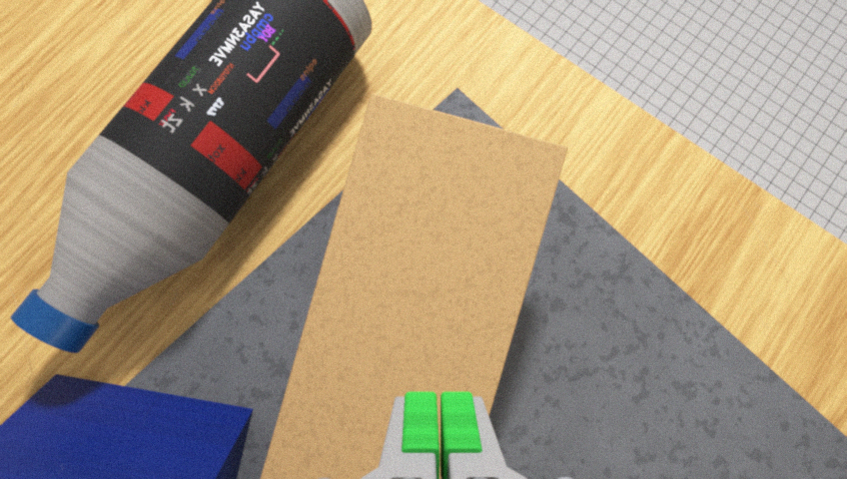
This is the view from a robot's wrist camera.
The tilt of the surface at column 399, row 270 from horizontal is 16°.
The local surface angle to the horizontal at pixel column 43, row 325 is 20°.
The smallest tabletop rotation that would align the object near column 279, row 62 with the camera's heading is 32°.
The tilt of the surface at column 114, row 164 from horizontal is 6°.
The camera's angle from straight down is 15°.
